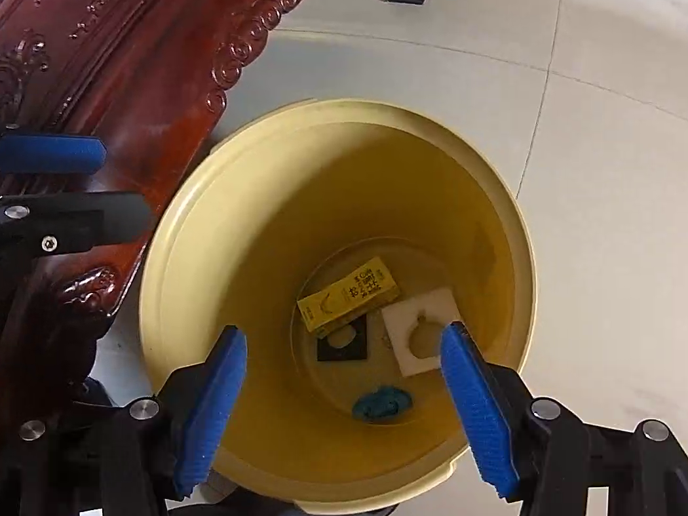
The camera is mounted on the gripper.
[request] In the camera image, is the yellow bin at [321, 187] up or down from the yellow carton at [368, 288]?
[reply] up
[request] I need to know whether the yellow carton at [368, 288] is narrow enough for fingers that open to 20 mm. Is it? (yes/no)
[reply] no
